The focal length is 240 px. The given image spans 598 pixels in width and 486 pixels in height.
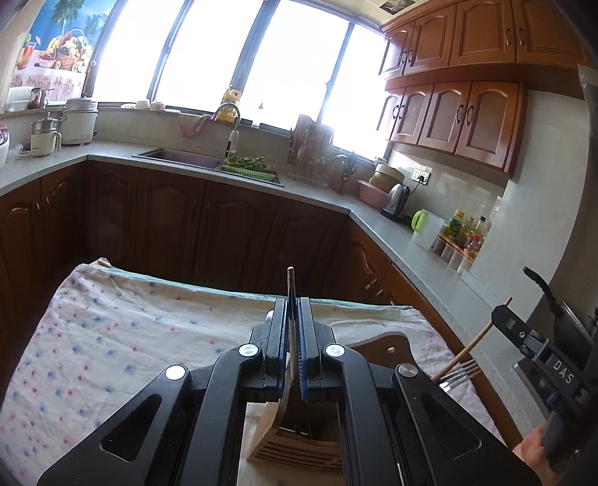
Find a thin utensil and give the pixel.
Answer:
[290,279]

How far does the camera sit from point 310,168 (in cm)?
144.2

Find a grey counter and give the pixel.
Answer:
(424,262)

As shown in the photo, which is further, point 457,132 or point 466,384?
point 457,132

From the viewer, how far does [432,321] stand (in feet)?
1.822

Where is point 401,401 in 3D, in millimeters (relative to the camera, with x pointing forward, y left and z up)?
(56, -32, -48)

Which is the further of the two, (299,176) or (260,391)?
(299,176)

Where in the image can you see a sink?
[178,156]

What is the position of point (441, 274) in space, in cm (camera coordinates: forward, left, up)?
(75.8, -52.9, -11.4)

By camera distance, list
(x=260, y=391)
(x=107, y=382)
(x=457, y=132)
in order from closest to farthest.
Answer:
(x=260, y=391), (x=107, y=382), (x=457, y=132)

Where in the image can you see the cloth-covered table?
(109,339)

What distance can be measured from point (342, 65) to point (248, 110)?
0.849 meters

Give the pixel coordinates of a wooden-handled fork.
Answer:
(461, 373)

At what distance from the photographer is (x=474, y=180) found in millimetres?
1004

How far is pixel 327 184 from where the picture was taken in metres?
1.534

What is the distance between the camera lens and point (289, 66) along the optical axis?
142.6 centimetres

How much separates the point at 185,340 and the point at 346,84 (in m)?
1.947

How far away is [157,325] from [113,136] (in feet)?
5.580

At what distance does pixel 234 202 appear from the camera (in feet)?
3.513

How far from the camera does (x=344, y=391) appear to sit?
62mm

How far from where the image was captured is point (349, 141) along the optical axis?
1.741m

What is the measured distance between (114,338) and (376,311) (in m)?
0.501

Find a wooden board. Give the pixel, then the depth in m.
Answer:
(382, 344), 0.164 m
